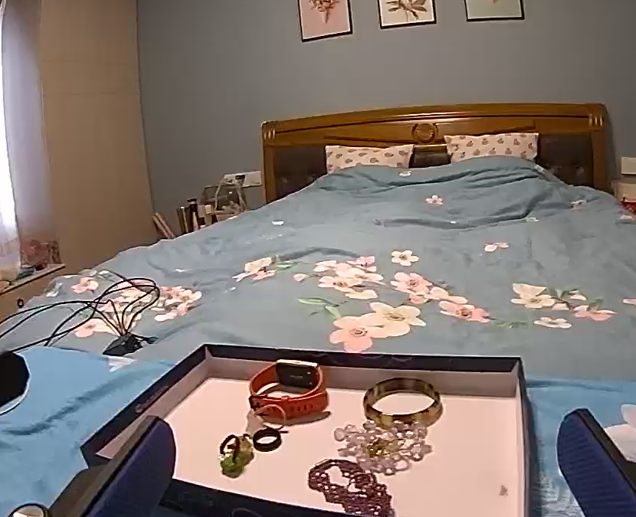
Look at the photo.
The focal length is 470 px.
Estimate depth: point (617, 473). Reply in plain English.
Roughly 7 cm from the viewpoint.
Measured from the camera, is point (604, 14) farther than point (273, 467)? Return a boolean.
true
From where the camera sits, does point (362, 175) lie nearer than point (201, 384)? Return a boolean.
false
